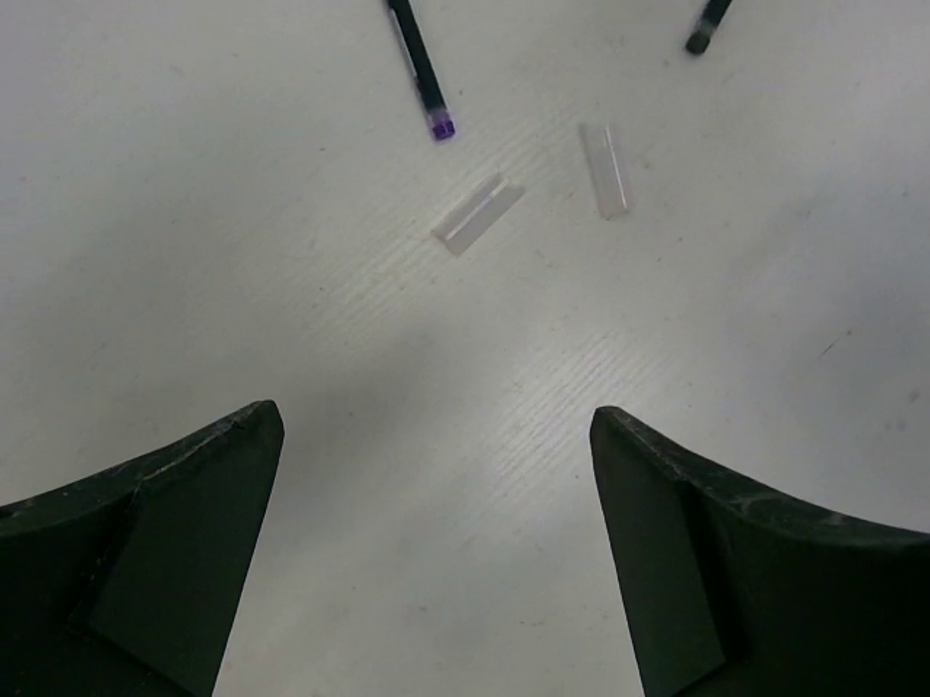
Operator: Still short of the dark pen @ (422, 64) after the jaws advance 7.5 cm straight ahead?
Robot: yes
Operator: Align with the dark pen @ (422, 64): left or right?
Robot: left
